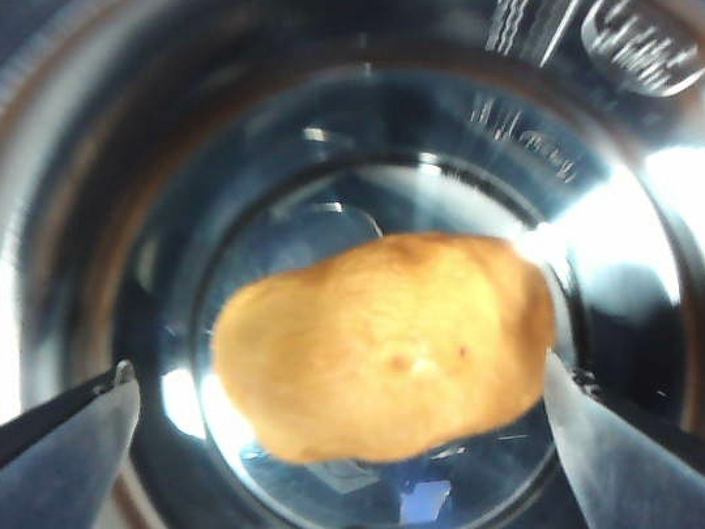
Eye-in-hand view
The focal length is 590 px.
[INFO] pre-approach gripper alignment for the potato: Right: 10 mm, up: 3 mm.
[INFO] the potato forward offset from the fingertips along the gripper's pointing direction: 10 mm.
